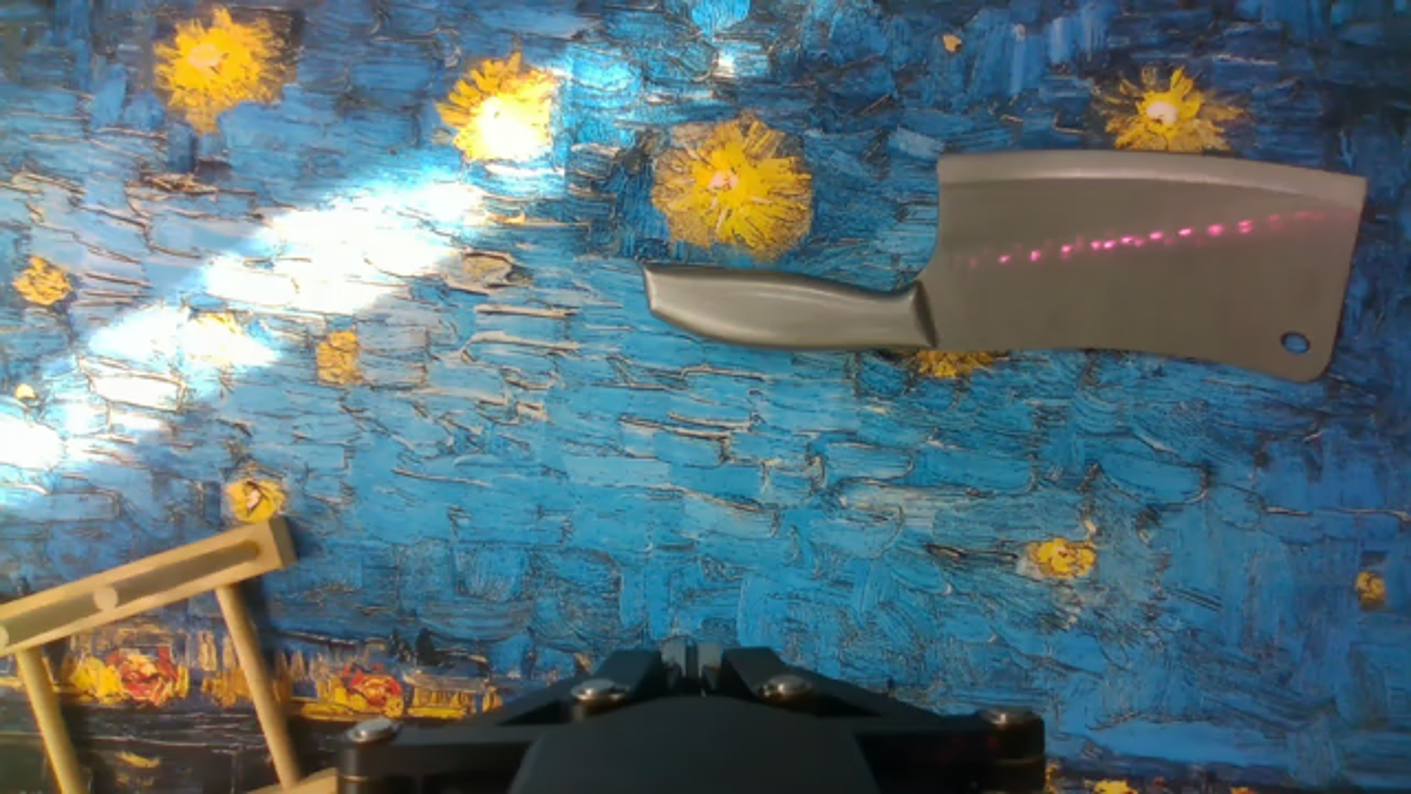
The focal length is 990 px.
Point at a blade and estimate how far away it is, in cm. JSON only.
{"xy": [1173, 254], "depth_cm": 40.9}
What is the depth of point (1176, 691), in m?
0.42
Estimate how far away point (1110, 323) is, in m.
0.41
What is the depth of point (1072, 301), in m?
0.41
